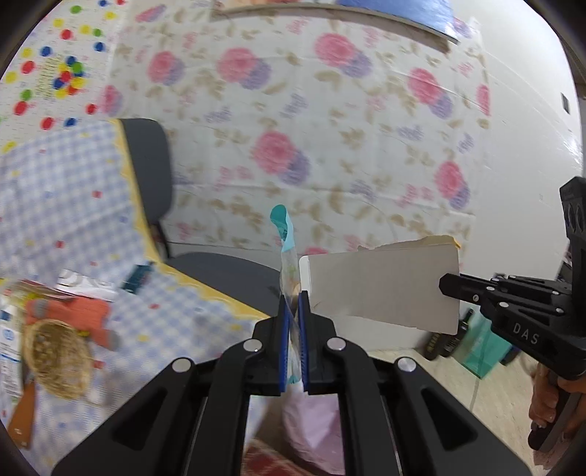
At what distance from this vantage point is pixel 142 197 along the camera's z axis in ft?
1.368

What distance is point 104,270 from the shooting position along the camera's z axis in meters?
0.350

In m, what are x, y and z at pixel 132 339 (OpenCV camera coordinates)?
(-0.227, 0.131, 0.242)

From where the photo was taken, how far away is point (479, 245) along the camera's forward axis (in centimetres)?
58.5

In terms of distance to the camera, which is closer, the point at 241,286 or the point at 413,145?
the point at 241,286

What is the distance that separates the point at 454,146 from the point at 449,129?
5.1 centimetres

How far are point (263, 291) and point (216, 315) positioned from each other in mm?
95

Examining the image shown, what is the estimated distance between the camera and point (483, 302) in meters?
0.117

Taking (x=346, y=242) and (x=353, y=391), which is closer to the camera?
(x=353, y=391)

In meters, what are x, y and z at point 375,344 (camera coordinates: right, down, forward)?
(0.328, 0.379, 0.786)

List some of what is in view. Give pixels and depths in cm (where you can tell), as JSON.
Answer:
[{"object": "office chair", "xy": [227, 271], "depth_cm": 42.2}, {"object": "wicker basket", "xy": [55, 359]}, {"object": "white wrapper", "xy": [84, 286]}, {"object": "checked cloth", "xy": [73, 220]}, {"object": "clear plastic wrapper", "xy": [286, 253]}, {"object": "orange sock", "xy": [81, 315]}]

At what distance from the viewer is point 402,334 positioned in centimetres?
76.2

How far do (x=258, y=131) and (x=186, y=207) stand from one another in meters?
0.303

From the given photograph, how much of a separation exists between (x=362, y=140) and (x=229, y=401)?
0.582 metres

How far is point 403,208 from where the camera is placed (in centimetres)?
56.5

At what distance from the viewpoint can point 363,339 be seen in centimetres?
77.7

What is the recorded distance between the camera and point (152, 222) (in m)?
0.451

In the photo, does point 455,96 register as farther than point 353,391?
Yes
